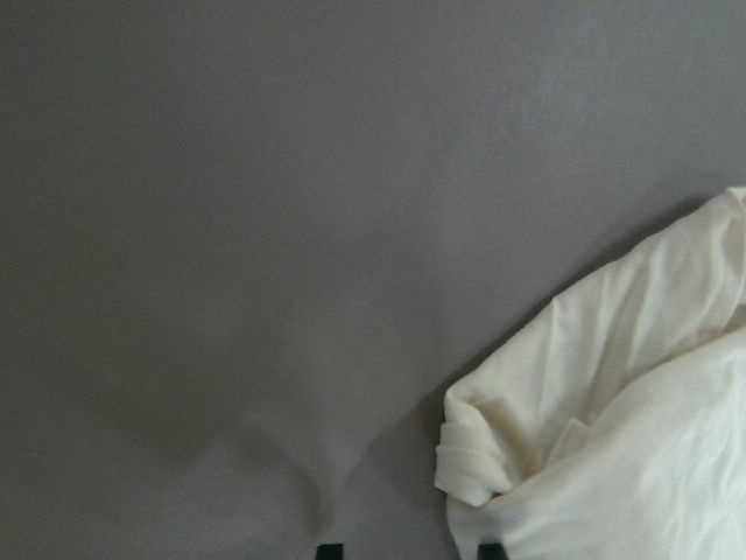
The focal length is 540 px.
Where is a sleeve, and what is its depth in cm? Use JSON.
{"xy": [667, 298], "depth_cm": 19.3}
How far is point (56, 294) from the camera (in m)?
0.143
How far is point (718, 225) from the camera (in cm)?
19.5
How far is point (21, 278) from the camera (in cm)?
13.9
